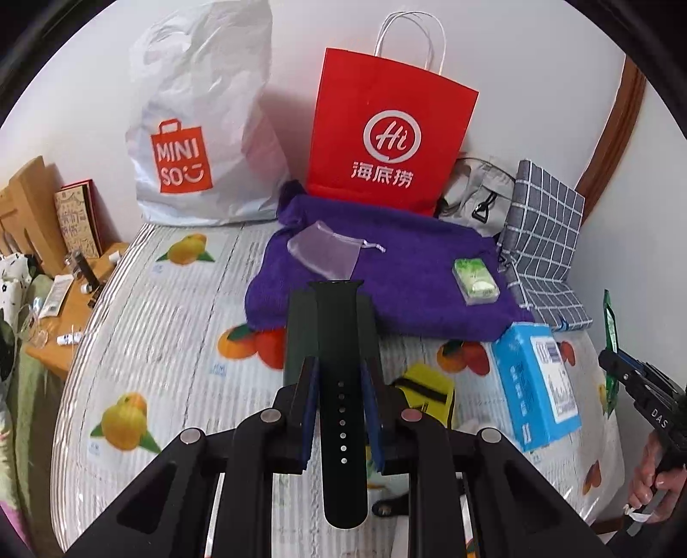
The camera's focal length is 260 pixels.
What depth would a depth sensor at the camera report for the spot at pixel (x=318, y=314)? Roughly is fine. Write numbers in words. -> Fourteen centimetres
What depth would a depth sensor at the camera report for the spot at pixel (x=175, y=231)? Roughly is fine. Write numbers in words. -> Thirty-four centimetres
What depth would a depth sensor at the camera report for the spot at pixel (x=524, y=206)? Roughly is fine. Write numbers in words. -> Thirty-four centimetres
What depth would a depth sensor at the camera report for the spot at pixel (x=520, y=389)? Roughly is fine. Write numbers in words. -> Twenty-five centimetres
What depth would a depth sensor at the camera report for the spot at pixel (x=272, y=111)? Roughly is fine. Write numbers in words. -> Thirty-seven centimetres
